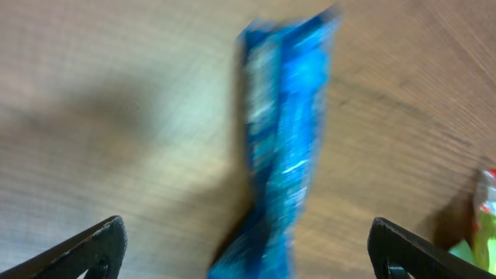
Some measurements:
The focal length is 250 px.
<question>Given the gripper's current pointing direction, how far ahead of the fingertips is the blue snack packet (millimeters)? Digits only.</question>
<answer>96</answer>
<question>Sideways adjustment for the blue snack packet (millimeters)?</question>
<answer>right: 26</answer>
